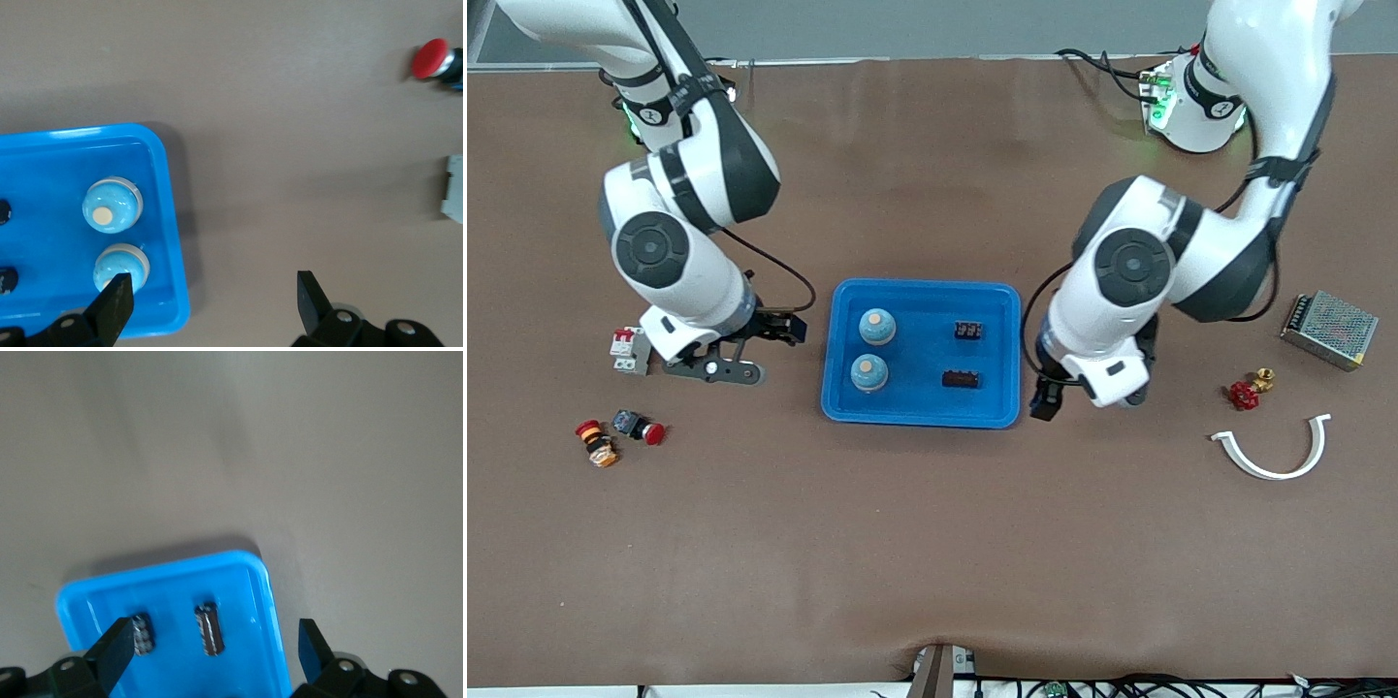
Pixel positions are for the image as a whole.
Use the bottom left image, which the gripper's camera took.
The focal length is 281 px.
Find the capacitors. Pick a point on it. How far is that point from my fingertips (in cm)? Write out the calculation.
Where the fingertips would meet: pixel (216, 633), depth ≈ 16.4 cm
Capacitors: pixel (143, 632), depth ≈ 34.8 cm
Forward = object depth - fingertip depth = 34.8 - 16.4 = 18.4 cm
Right of the fingertips ≈ -10.2 cm
Down from the fingertips ≈ 6.9 cm
Total distance = √(forward² + right² + down²) = √(18.4² + (-10.2)² + 6.9²) = 22.1 cm
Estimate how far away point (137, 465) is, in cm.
32.7
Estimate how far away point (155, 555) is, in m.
0.352
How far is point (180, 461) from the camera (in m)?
0.325
